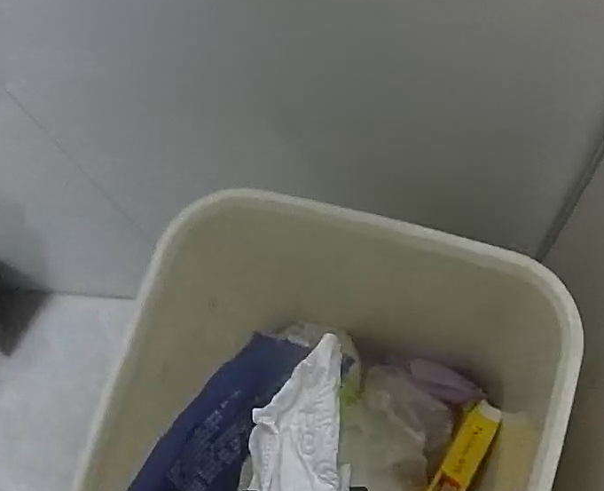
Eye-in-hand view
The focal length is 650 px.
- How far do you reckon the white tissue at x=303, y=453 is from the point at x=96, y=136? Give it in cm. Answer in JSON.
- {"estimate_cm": 27.6}
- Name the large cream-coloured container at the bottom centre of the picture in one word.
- bin
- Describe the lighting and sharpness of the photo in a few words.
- dim and slightly blurry
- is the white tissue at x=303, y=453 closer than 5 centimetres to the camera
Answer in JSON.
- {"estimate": false}
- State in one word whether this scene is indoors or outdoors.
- indoors
